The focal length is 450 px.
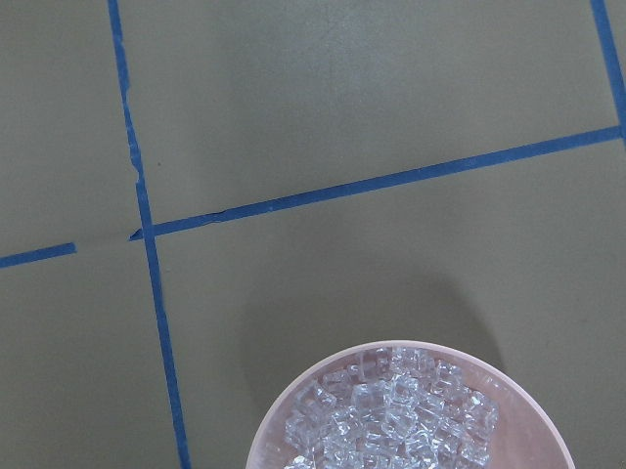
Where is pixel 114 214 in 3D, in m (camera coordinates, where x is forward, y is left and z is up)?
(0.410, 0.181, 0.017)

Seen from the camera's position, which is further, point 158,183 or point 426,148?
point 158,183

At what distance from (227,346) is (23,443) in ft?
0.710

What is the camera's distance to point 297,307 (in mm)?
383

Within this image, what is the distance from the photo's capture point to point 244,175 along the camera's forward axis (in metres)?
0.394

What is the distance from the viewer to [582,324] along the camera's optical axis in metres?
0.352

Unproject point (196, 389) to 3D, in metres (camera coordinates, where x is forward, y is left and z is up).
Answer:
(0.394, 0.103, -0.136)

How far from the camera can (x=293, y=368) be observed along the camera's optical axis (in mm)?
382

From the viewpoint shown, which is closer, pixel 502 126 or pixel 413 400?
pixel 413 400

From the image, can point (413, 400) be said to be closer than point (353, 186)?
Yes

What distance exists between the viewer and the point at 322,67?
1.273ft

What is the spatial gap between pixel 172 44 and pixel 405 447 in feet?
1.264

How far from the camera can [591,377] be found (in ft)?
1.146

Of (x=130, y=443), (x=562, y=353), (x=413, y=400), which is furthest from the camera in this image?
(x=130, y=443)

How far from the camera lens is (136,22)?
41.4 centimetres

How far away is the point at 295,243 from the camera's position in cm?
38.6

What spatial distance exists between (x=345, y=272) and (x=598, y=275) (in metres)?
0.197

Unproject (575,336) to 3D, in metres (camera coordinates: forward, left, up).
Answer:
(0.352, -0.204, -0.081)

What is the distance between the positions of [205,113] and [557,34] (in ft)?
0.980

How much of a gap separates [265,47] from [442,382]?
1.016 ft

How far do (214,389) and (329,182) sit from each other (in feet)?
0.670

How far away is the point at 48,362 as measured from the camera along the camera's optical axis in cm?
41.4

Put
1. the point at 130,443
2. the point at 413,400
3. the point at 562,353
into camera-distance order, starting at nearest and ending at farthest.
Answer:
the point at 413,400 < the point at 562,353 < the point at 130,443
